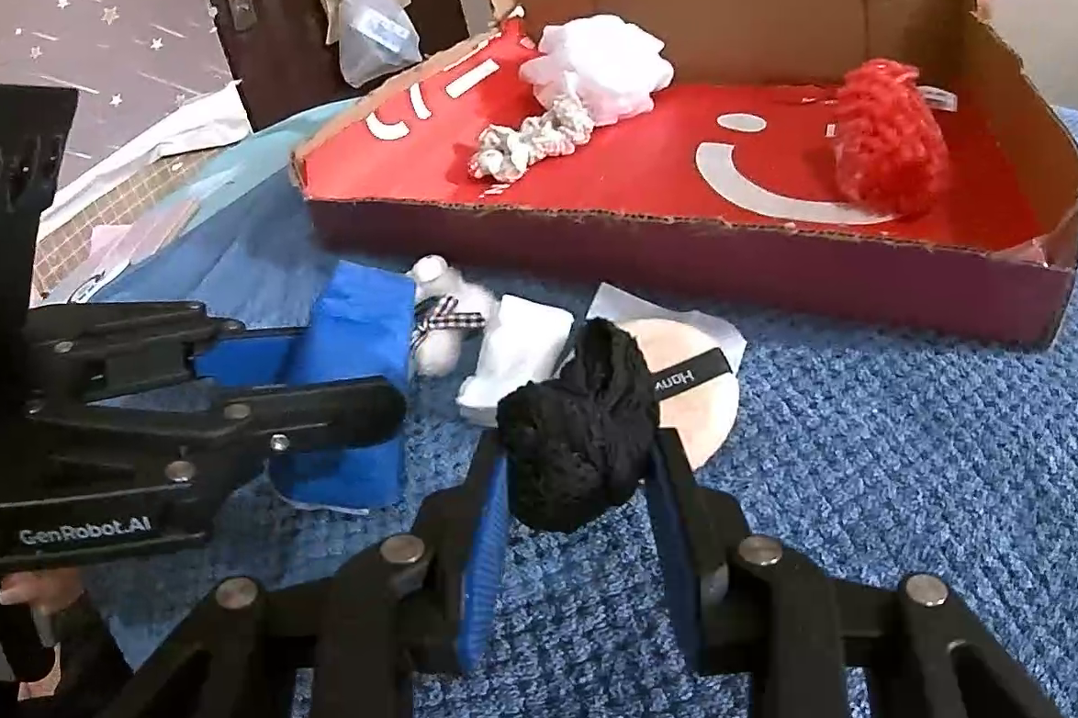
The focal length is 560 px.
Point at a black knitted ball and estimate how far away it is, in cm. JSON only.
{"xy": [581, 437], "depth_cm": 10.4}
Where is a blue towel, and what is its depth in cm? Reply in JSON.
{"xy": [990, 492], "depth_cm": 12.1}
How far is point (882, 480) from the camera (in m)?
0.135
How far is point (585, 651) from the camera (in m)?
0.117
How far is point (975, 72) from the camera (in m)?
0.253
